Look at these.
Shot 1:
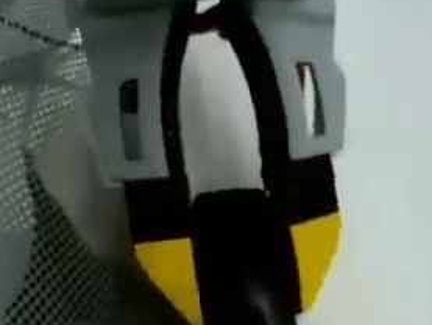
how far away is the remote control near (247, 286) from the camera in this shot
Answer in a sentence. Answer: I'd estimate 0.115 m.
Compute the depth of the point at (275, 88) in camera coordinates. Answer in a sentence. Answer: I'd estimate 0.101 m.
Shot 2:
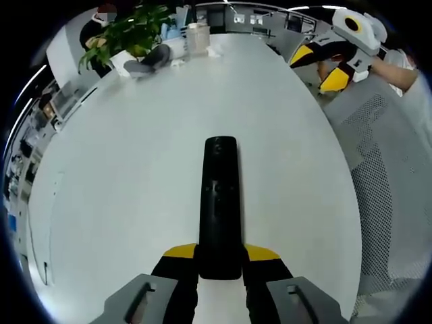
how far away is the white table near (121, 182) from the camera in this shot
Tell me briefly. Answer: 0.161 m or so.
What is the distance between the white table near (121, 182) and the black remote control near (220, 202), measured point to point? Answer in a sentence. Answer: My estimate is 0.145 m.
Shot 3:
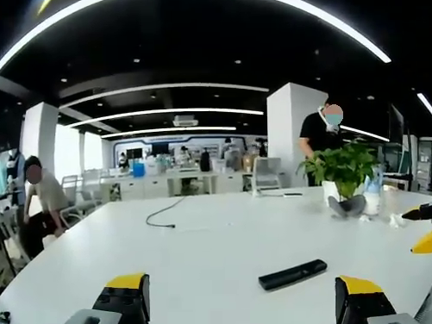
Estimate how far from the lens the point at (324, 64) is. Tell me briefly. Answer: About 2.102 m.
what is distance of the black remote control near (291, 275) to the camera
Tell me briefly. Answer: Looks like 0.274 m.
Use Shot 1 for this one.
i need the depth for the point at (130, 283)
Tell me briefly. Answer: 0.145 m or so.
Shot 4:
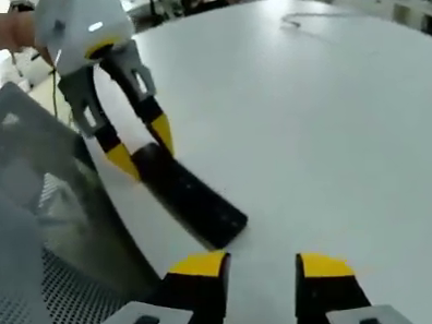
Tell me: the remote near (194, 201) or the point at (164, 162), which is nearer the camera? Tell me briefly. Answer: The remote near (194, 201), it seems.
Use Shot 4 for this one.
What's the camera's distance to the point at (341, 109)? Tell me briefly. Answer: 0.277 m or so.
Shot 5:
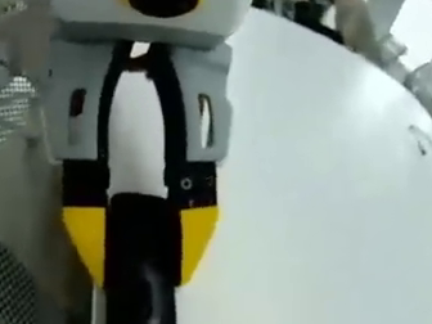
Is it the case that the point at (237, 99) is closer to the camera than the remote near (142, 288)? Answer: no
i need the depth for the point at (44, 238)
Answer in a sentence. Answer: The depth is 0.134 m.
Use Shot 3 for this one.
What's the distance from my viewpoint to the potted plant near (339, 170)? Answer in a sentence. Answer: That's 0.622 m.
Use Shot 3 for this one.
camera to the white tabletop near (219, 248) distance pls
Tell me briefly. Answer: Depth: 0.440 m.
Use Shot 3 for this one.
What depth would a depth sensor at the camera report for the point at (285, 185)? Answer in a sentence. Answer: The depth is 2.758 m.
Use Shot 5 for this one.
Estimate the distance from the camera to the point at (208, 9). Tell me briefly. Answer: Approximately 0.091 m.
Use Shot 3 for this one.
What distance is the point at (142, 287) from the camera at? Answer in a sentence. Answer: It's 0.081 m away.
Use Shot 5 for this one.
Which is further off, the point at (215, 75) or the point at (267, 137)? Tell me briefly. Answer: Farther: the point at (267, 137)
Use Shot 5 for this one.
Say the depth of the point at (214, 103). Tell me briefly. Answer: Roughly 0.132 m from the viewpoint.
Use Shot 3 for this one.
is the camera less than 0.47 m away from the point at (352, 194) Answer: no
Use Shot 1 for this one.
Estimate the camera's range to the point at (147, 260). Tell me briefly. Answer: Looks like 0.104 m.
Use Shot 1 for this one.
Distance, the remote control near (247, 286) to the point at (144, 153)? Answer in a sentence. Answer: I'd say 0.060 m.
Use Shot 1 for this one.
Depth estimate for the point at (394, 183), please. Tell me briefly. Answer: Estimated at 0.166 m.
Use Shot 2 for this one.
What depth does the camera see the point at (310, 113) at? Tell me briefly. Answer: Estimated at 0.213 m.
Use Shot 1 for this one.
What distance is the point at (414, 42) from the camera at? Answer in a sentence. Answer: It's 0.228 m away.
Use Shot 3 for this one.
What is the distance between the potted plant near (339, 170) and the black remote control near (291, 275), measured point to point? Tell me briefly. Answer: Looks like 0.539 m.
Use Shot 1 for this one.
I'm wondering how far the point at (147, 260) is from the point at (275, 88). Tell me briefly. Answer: 0.069 m
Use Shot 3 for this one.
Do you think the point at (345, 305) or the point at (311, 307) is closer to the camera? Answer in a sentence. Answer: The point at (345, 305) sits closer.
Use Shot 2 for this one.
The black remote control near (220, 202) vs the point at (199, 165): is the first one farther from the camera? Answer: no
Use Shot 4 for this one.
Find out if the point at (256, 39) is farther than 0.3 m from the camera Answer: yes
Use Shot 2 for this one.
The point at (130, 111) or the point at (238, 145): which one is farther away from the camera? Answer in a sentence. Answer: It's the point at (130, 111).
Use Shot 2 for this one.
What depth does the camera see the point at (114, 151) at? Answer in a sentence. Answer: It's 0.189 m away.
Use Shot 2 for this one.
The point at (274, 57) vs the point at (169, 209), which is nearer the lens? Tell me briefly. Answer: The point at (169, 209), I think.
